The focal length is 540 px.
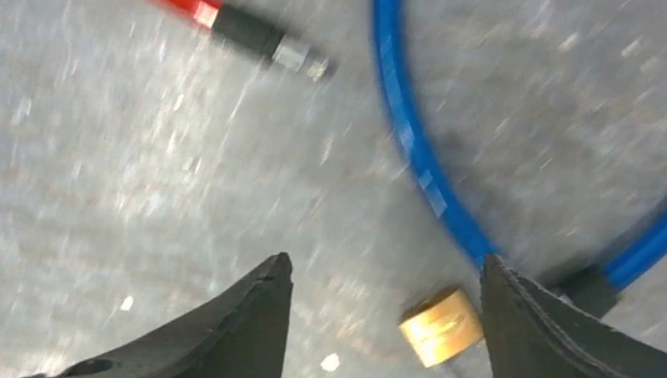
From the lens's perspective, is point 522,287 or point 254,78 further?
point 254,78

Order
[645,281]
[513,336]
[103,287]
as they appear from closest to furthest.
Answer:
[513,336]
[645,281]
[103,287]

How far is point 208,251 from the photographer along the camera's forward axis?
0.816 feet

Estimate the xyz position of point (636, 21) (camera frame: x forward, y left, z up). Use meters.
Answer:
(0.210, -0.125, 0.069)

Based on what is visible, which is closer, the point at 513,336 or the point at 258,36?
the point at 513,336

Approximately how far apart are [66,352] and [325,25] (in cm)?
19.4

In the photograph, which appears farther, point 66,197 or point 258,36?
point 66,197

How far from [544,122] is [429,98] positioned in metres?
0.050

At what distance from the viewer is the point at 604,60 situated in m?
0.215

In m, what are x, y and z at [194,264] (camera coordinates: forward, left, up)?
(0.250, 0.062, -0.034)

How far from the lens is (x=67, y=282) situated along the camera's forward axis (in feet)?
0.847

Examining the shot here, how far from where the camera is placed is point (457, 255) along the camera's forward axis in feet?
0.781

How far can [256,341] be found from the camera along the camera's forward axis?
0.109 metres

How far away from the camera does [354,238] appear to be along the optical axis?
0.241 metres

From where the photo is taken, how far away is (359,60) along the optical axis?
22.5cm

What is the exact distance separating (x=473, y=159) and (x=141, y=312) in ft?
0.550

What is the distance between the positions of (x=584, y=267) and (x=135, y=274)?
0.673 ft

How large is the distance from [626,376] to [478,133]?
0.173m

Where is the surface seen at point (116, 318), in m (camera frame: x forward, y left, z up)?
(0.260, 0.100, -0.061)

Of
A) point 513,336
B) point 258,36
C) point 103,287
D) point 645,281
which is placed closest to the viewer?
point 513,336

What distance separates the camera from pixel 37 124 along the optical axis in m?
0.244

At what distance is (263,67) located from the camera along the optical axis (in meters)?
0.230

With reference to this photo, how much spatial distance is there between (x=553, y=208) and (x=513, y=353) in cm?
14.2
